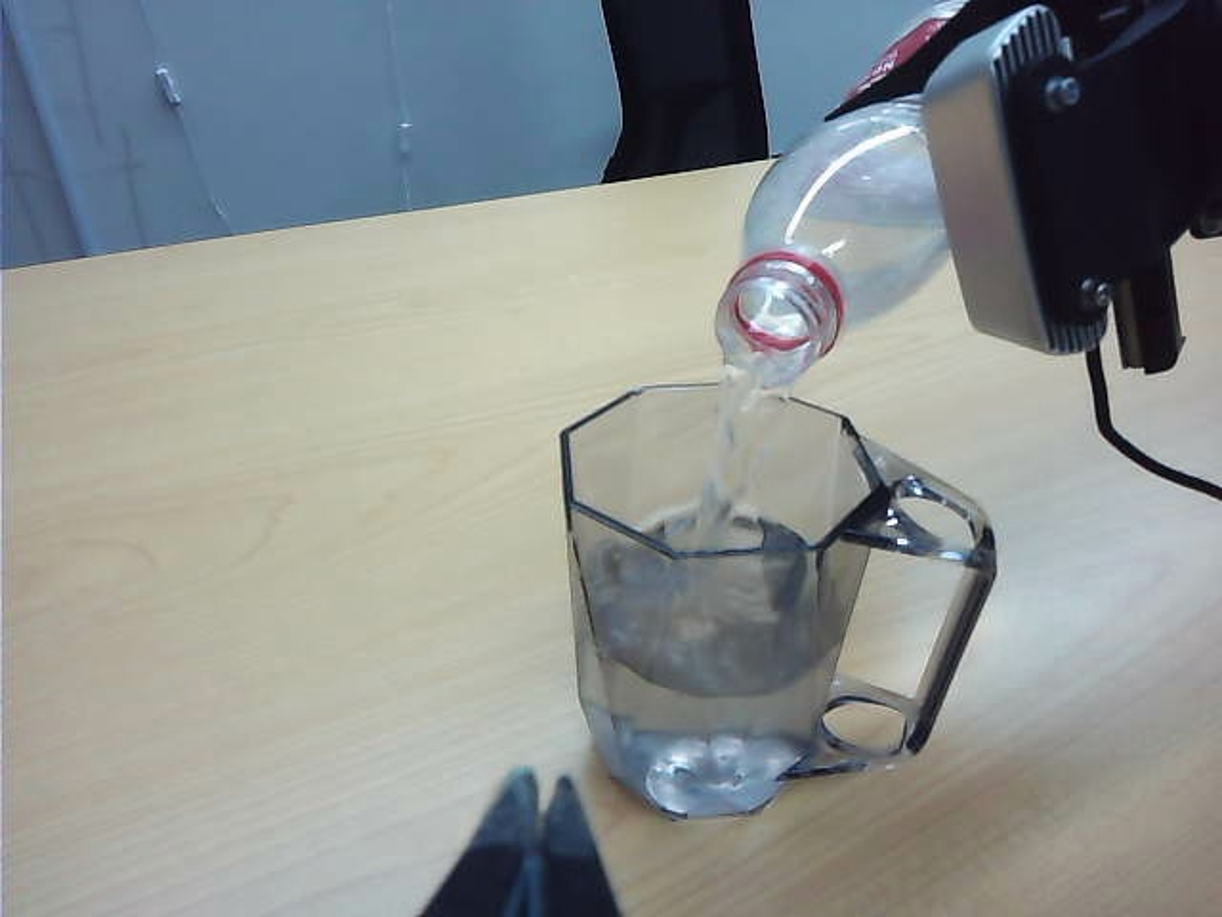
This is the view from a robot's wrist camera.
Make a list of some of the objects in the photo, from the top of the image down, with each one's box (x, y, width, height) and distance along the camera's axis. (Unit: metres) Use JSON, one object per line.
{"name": "black chair", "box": [601, 0, 168, 181], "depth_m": 1.480}
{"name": "clear plastic mug", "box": [561, 386, 434, 432], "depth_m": 0.211}

